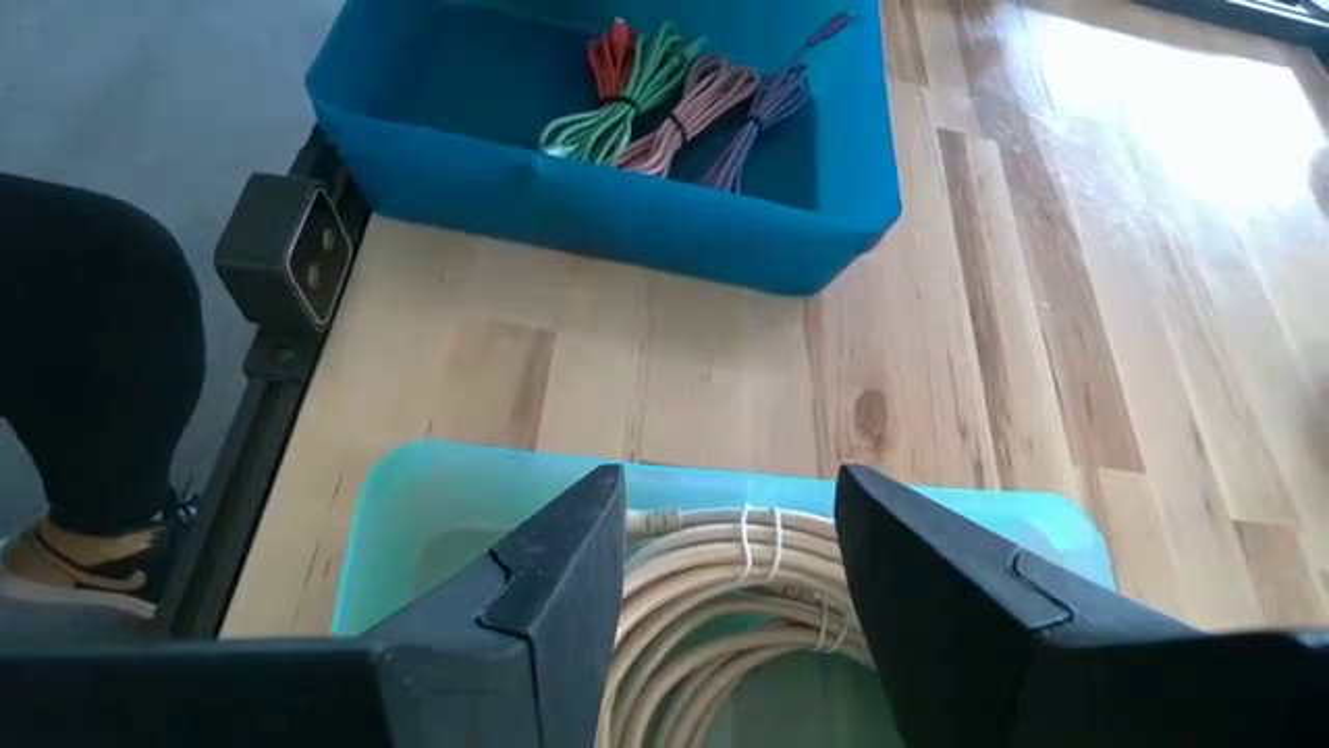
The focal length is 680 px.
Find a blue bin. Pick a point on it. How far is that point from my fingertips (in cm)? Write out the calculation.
Where the fingertips would meet: at (744, 491), depth ≈ 10.9 cm
Blue bin: at (603, 208), depth ≈ 29.9 cm
Forward = object depth − fingertip depth = 29.9 − 10.9 = 19.0 cm
Right of the fingertips ≈ -4.4 cm
Down from the fingertips ≈ -9.3 cm
Total distance = √(forward² + right² + down²) = √(19.0² + (-4.4)² + (-9.3)²) = 21.6 cm
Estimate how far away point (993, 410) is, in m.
0.346
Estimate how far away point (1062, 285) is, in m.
0.401
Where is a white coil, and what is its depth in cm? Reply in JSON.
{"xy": [721, 570], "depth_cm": 22.3}
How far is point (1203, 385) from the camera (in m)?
0.387
